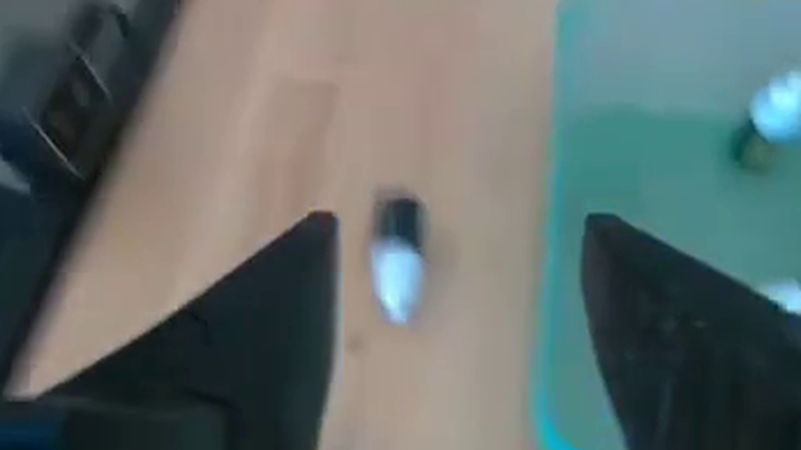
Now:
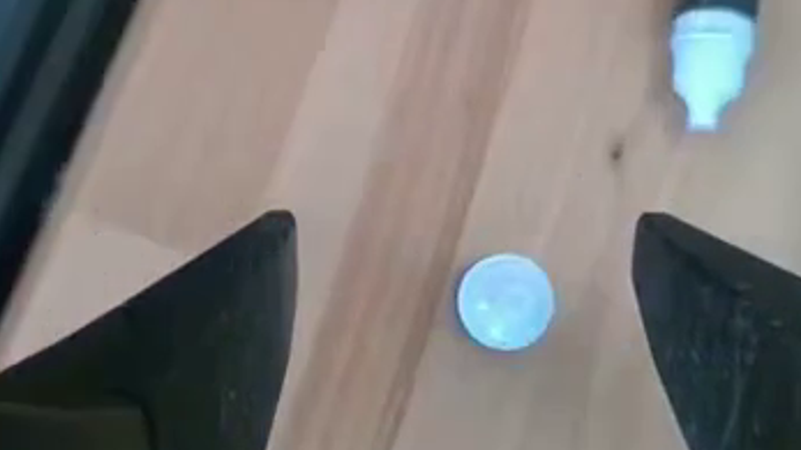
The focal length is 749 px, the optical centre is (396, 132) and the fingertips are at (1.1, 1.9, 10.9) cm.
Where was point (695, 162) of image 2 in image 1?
[402, 346]
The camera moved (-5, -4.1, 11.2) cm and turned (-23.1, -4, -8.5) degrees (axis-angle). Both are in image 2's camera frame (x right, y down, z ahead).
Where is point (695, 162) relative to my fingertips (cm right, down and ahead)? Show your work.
Same point in image 1: (402, 346)
Lens distortion: small
Without the rotation = (402, 346) rotated by (23.1, 4, 8.5) degrees = (445, 42)
Disparity in x = 445 - 695 = -250 px
Pixels from centre = 445 - 396 = 49 px
Depth = (focal length · move right - pixels from centre · move ahead) / disparity = (749 · (-5) - 49 · 11.2) / (-250) = (-3745 - 548.8) / (-250) = -4293.8 / (-250) = 17.2 cm
Right of the camera = (x - centre x) · depth / focal length = (695 - 396) · 17.2 / 749 = 6.9 cm
Down from the camera = (y - centre y) · depth / focal length = (162 - 132) · 17.2 / 749 = 0.7 cm
Offset = (right, down, depth) - fingertips = (6.9, 0.7, 17.2) - (1.1, 1.9, 10.9) = (5.8, -1.2, 6.3) cm
Between the fingers? no
